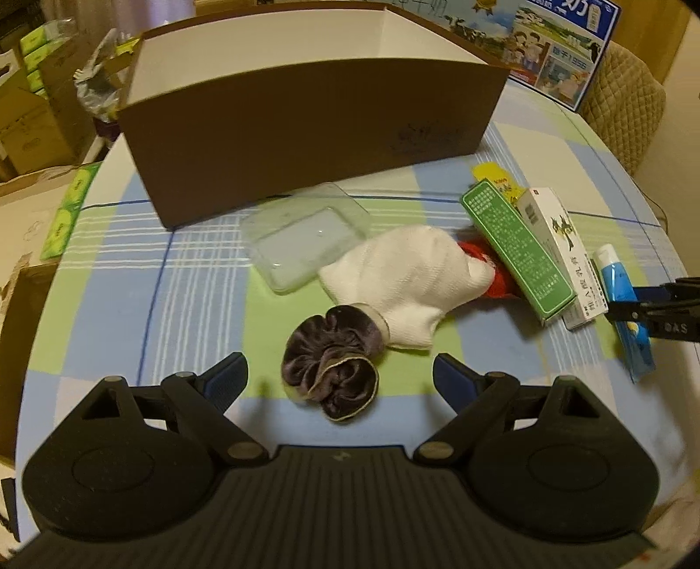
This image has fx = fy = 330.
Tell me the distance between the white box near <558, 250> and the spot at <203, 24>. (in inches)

17.9

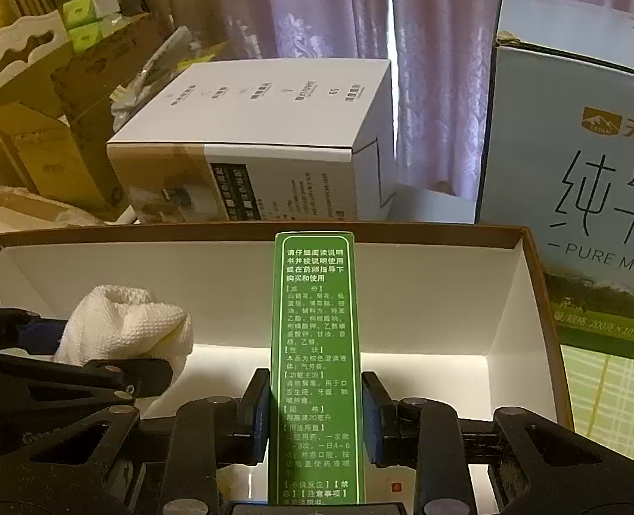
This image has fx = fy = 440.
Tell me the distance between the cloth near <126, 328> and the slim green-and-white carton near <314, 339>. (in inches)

3.8

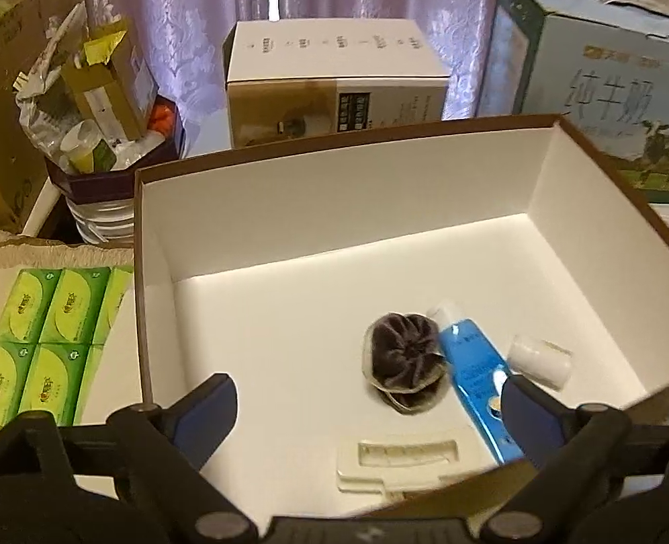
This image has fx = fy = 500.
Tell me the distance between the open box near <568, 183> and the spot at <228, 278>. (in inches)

11.7

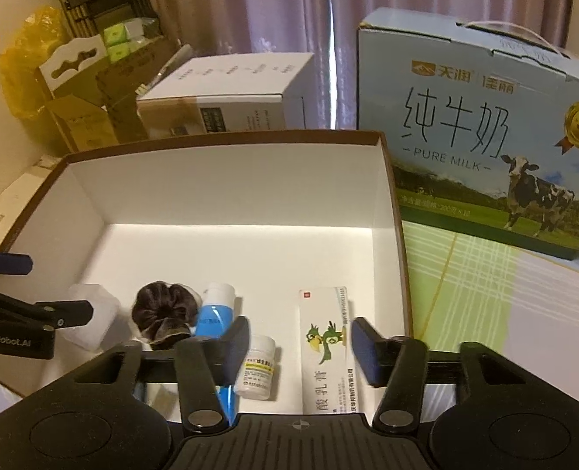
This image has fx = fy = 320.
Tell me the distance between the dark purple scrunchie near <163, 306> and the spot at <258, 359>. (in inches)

3.6

